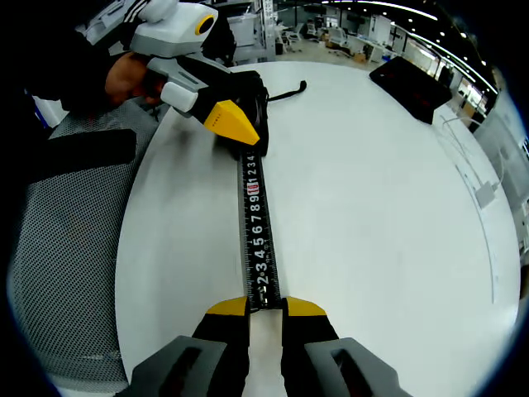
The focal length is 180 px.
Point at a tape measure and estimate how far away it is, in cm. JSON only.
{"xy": [263, 293], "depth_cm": 10.6}
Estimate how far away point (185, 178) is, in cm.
18.7
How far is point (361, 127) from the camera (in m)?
0.214
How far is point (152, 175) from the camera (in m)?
0.194
